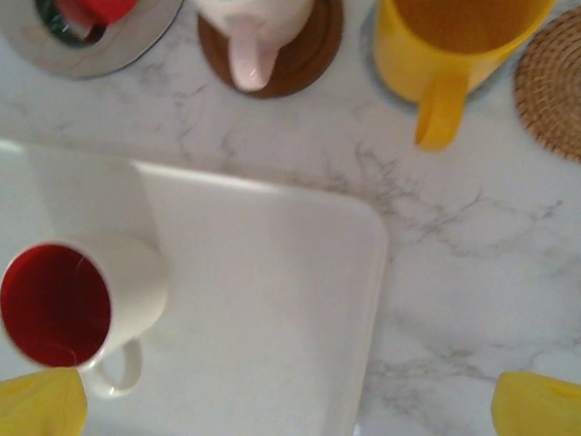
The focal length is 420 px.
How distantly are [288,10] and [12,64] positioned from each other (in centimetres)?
25.8

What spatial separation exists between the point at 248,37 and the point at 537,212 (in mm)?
227

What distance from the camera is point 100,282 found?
1.072 ft

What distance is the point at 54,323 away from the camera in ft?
0.96

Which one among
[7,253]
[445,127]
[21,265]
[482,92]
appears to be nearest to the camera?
[445,127]

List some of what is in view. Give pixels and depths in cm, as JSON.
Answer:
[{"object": "worktop", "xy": [476, 249], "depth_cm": 29.7}, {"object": "woven coaster", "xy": [573, 80], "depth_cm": 28.4}, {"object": "yellow cup", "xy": [462, 30], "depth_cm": 29.1}]

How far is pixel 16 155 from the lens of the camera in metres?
0.34

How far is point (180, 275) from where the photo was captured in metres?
0.33

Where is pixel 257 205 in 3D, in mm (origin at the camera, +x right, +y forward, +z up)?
(-25, 315, 9)

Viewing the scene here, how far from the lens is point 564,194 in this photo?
0.949 ft

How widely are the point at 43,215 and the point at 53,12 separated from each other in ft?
0.53

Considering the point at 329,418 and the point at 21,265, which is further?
the point at 329,418

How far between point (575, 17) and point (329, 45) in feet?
0.54

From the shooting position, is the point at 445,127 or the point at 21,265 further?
the point at 21,265

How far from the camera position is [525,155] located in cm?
29.2

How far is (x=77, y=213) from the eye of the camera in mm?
336

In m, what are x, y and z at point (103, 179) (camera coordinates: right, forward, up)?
(-0.151, 0.333, 0.031)

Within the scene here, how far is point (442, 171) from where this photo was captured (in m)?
0.30
